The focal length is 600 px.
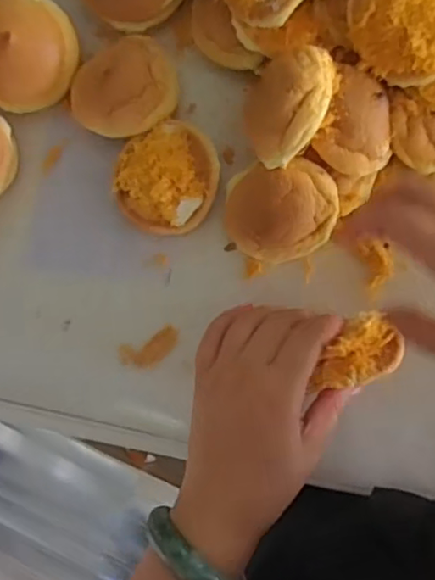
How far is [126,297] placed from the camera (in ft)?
1.502

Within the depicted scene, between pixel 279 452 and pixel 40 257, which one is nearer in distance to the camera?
pixel 279 452

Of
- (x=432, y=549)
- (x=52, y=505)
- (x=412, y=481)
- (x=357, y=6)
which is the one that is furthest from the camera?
(x=52, y=505)

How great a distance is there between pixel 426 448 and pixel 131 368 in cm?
22.1

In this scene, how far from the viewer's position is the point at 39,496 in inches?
63.50

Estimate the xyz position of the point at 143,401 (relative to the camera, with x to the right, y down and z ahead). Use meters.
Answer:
(-0.053, 0.079, 0.448)

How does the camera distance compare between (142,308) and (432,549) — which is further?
(142,308)

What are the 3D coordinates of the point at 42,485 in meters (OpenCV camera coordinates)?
(-0.442, 0.492, 1.617)

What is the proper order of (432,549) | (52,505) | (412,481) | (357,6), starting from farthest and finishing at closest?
(52,505)
(412,481)
(357,6)
(432,549)

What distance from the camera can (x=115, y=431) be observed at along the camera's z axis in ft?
1.479

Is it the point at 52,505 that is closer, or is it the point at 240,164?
the point at 240,164

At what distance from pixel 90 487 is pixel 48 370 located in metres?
1.318

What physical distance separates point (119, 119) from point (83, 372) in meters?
0.188

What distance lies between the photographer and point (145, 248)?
0.452 metres

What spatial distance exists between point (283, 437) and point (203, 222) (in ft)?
0.564

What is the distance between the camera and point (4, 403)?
0.468 m

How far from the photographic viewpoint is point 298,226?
413 millimetres

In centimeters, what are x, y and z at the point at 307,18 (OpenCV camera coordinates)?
(6.3, -19.0, 40.3)

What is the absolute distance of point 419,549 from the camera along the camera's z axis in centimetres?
33.7

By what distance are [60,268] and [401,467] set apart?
29.0 centimetres

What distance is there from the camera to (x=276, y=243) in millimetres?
424

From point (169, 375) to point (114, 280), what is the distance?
82 millimetres

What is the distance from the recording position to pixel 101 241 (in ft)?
1.506
